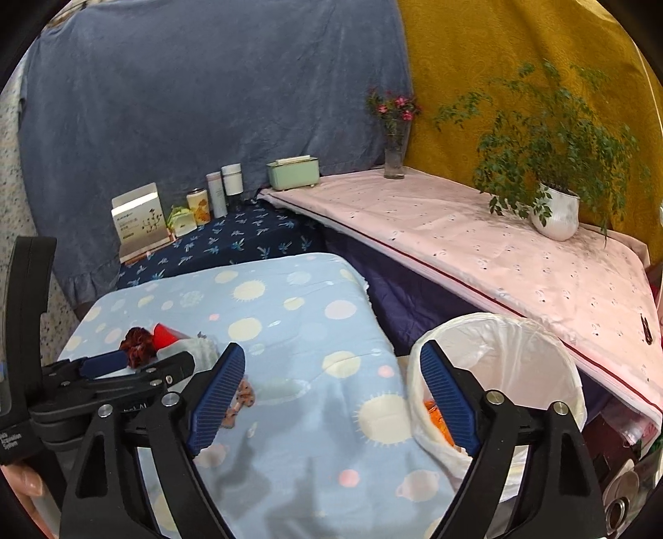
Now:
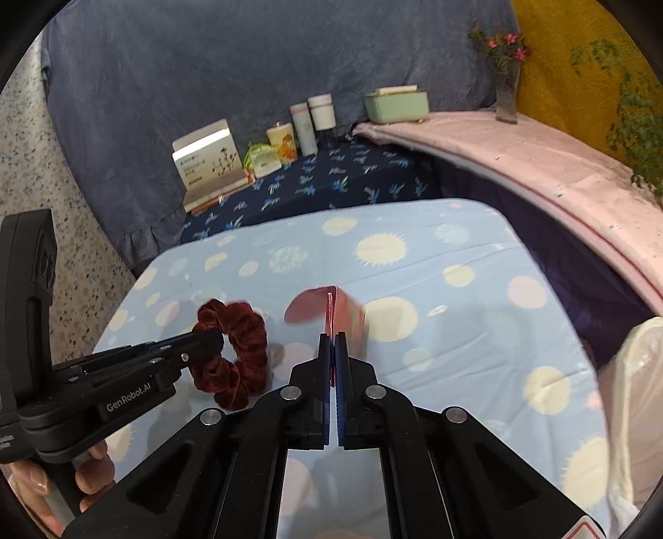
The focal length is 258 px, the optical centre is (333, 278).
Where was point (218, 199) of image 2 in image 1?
[146, 254]
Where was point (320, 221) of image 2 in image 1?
[214, 274]
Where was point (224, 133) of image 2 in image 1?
[153, 195]
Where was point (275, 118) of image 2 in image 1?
[194, 184]
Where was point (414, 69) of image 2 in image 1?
[313, 137]
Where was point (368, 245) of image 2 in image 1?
[241, 288]
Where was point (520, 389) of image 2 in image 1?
[320, 363]
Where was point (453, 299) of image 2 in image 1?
[285, 316]
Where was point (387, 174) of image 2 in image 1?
[276, 234]
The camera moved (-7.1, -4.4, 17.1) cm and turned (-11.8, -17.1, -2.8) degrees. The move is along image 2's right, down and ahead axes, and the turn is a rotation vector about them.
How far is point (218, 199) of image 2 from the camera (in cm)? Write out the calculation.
Match in image 1: (146, 254)
Lens distortion: too large to triangulate
Depth ≈ 66.4 cm
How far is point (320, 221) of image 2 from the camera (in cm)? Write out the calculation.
Match in image 1: (214, 274)
Lens distortion: too large to triangulate
Depth ≈ 38.8 cm
